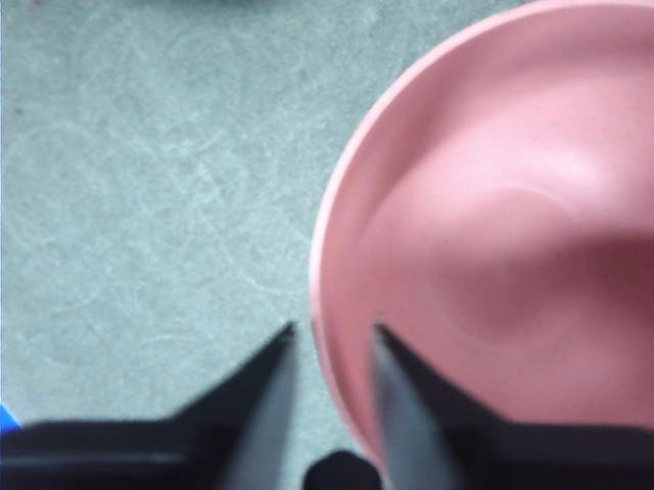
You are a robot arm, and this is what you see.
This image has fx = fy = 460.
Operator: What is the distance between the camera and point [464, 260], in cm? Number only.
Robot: 18.5
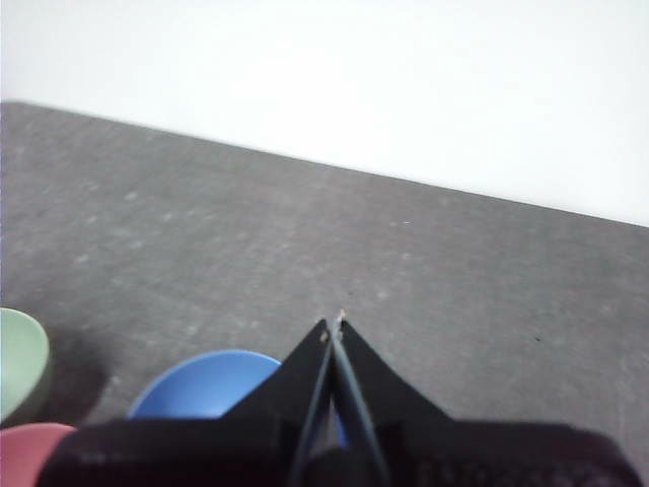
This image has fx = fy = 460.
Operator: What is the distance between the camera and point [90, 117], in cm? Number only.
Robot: 87.8
